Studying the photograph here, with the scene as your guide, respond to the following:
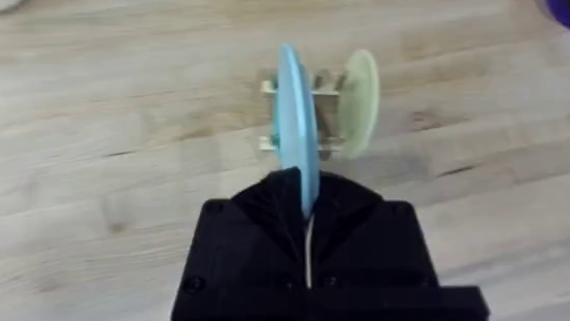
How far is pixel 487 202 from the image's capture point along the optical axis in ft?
1.480

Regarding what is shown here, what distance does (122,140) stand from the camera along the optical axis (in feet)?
1.483

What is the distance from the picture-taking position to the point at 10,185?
44.3cm

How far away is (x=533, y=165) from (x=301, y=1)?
14.13 inches

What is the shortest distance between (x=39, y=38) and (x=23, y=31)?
22mm

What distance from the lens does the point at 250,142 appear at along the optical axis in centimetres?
45.5

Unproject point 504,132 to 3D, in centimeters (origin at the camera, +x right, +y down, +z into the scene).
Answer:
(27.7, -3.5, 46.2)

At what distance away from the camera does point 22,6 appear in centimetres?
47.1

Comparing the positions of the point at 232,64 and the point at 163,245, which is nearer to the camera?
the point at 163,245

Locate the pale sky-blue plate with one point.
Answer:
(296, 116)

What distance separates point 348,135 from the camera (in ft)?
1.339

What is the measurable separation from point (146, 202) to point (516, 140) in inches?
17.99

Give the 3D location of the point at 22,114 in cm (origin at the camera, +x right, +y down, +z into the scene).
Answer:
(-30.6, -5.4, 45.4)

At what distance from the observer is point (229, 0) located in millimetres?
478

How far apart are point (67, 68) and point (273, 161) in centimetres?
27.1

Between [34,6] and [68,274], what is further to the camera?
[34,6]

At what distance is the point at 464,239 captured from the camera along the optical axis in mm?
445

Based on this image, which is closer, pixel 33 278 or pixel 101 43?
pixel 33 278

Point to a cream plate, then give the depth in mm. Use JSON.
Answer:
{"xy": [361, 89], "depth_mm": 375}
